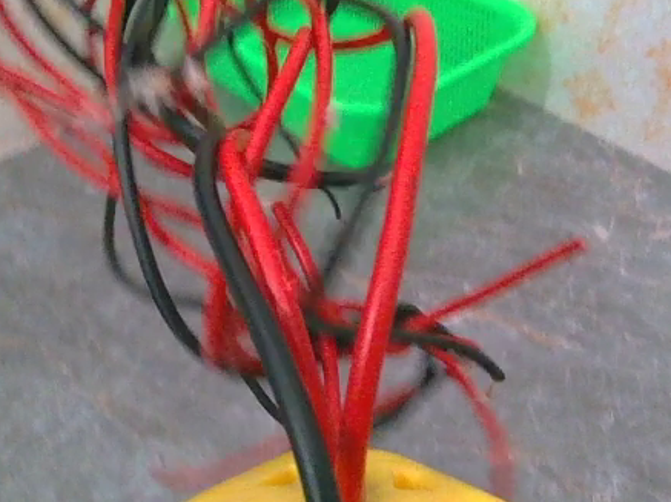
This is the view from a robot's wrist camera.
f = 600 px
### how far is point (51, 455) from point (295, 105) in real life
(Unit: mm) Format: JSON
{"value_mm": 334}

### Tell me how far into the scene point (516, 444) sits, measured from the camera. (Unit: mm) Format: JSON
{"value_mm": 380}

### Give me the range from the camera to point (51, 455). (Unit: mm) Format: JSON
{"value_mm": 391}

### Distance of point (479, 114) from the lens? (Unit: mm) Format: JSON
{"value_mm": 633}

